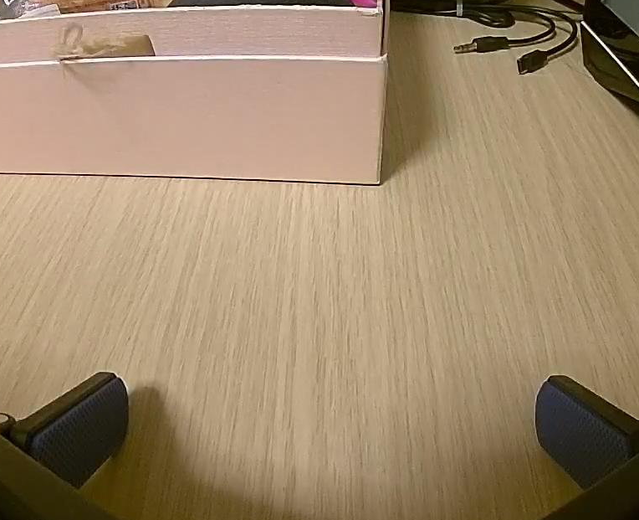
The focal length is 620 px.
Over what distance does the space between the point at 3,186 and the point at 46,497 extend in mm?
208

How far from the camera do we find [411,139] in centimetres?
26.3

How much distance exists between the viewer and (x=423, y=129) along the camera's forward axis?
269 mm

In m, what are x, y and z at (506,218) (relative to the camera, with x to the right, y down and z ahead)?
(0.068, -0.015, 0.222)

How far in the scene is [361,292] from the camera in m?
0.194

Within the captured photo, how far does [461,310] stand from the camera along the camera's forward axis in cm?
18.8

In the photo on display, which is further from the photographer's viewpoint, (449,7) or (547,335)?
(449,7)

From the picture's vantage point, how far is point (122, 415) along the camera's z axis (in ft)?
0.446

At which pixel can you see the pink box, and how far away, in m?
[155, 112], 0.218 m

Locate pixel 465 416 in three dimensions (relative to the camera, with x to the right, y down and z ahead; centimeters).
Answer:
(3.8, 4.1, 15.8)

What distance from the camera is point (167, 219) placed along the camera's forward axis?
0.725 ft

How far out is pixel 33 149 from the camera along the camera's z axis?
235mm

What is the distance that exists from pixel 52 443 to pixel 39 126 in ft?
0.547

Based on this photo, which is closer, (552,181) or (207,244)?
(207,244)

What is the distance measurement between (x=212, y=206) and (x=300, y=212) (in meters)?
0.033

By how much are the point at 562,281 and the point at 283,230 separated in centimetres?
9.6

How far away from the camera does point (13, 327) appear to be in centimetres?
18.2
